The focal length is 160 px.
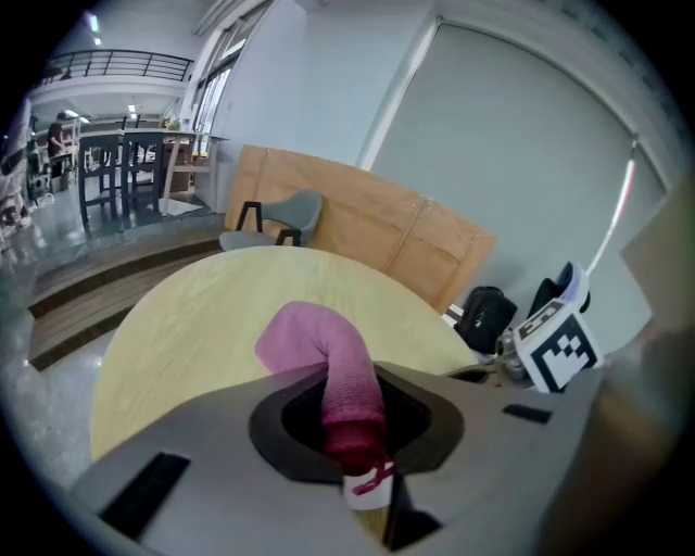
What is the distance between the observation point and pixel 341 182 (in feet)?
2.88

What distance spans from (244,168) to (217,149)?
0.87 m

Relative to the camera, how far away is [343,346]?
9.4cm

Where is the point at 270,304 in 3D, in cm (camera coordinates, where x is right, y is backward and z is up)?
(-11.3, -22.1, -3.8)

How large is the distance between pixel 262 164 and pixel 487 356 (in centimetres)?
218.3

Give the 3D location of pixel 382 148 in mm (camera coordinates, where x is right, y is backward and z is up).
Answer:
(218, -883, 844)

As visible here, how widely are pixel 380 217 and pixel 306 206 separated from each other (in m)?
0.47

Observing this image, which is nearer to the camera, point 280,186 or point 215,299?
point 215,299

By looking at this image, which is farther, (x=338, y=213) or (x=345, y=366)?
(x=338, y=213)

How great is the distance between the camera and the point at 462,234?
698 millimetres

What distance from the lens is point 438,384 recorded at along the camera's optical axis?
0.212ft

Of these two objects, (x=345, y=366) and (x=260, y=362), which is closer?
(x=345, y=366)

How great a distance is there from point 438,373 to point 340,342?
243 millimetres

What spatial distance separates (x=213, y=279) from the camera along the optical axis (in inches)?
8.10

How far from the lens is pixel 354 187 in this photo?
2.800 ft

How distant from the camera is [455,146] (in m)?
0.71

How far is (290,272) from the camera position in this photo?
30.1cm
